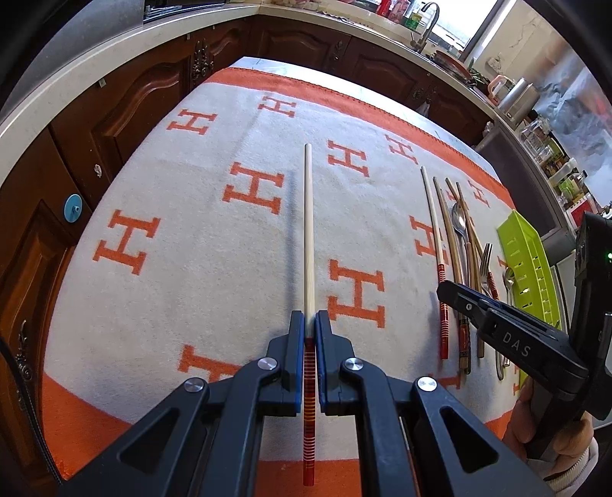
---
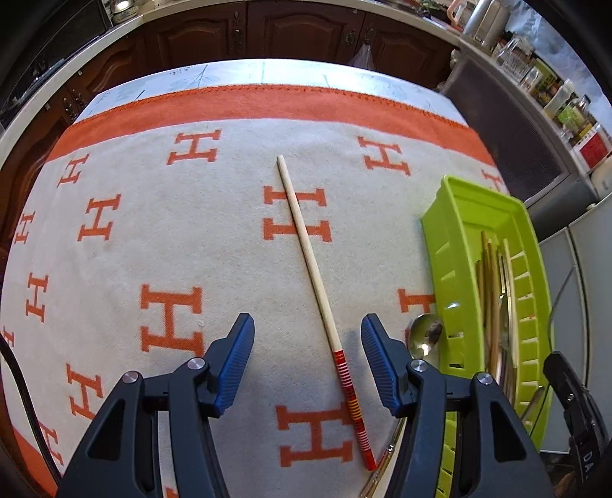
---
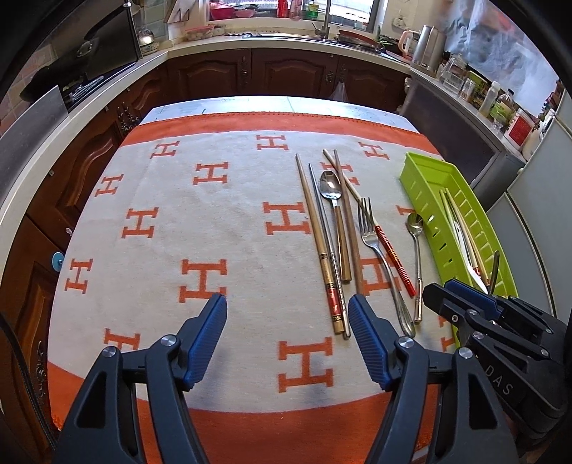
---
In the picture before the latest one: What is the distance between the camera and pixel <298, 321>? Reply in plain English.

Looks like 14cm.

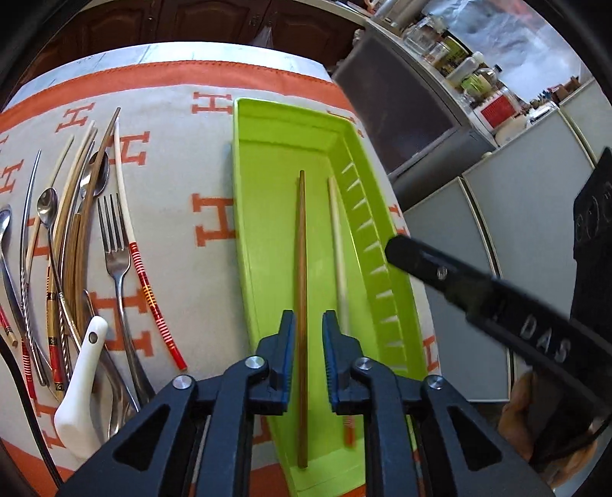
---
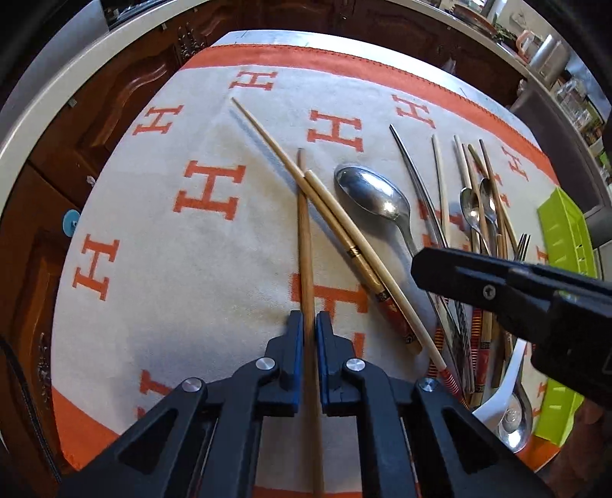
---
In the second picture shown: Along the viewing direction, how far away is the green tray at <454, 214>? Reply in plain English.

13cm.

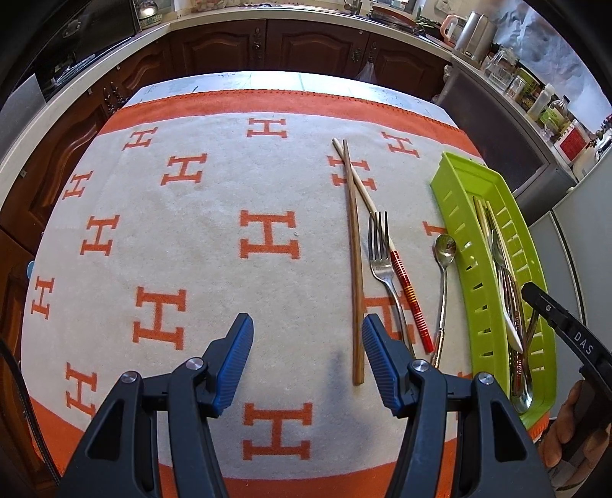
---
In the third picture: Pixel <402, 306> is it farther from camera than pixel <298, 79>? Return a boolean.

false

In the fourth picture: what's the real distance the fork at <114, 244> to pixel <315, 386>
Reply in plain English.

They're about 18cm apart.

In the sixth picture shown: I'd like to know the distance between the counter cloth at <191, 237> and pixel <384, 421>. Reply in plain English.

21cm

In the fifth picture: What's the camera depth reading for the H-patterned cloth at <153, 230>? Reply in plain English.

That's 14cm.

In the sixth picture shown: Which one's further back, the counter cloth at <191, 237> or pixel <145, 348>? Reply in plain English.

The counter cloth at <191, 237> is farther.

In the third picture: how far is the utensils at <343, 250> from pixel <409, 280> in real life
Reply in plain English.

About 8cm, straight-line.

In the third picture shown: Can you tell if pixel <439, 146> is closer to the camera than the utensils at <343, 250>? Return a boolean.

false

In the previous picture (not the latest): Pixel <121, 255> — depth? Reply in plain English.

Roughly 13cm.

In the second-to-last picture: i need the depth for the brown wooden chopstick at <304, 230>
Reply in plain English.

I'd estimate 14cm.

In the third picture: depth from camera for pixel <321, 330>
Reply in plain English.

Maybe 18cm.

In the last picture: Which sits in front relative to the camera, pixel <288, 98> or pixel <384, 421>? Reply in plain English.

Closer: pixel <384, 421>

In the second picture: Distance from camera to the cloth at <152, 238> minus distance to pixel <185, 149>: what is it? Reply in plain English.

-3cm.

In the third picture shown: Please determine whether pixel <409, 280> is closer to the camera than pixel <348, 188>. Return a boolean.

true

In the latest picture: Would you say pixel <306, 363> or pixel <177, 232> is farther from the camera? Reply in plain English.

It would be pixel <177, 232>.

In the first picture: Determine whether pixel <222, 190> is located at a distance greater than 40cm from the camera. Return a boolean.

false

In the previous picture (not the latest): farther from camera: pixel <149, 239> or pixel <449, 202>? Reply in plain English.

Pixel <449, 202> is the farther one.

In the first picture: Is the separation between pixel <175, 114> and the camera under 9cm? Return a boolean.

false

